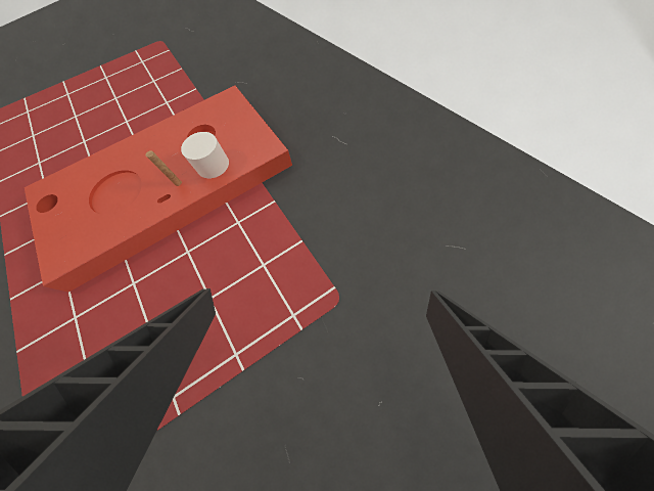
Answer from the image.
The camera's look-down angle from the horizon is 67 degrees.
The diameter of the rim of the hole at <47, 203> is 2 centimeters.
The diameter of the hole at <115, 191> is 5 centimeters.
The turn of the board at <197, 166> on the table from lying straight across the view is 34 degrees.
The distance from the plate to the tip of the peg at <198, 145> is 2 centimeters.
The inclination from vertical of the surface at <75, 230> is 90 degrees.
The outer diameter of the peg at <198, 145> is 3 centimeters.
